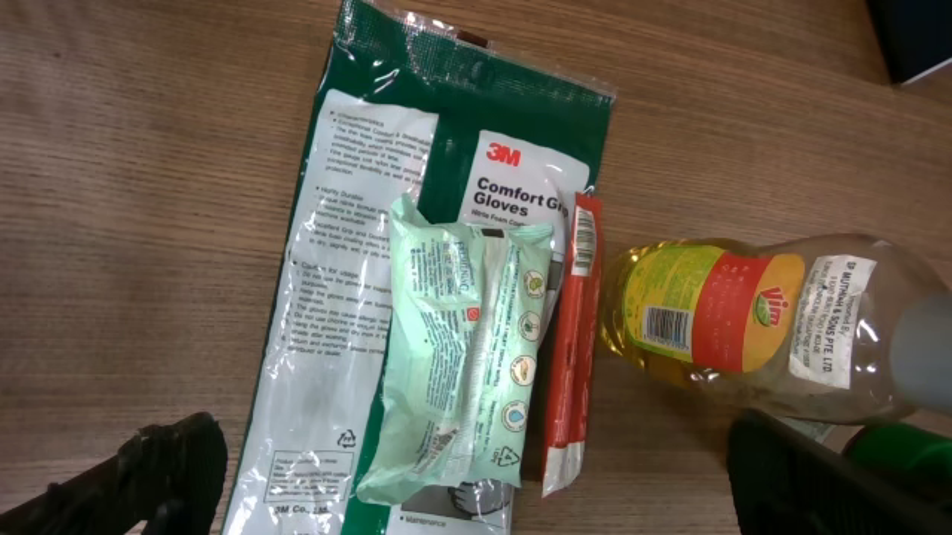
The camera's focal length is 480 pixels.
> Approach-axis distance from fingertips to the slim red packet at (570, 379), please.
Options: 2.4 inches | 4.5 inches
4.5 inches
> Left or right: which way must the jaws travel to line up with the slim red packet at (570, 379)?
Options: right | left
right
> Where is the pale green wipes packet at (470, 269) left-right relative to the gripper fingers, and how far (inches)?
0.1 inches to the left
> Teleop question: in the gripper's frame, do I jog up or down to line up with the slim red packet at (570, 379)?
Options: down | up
down
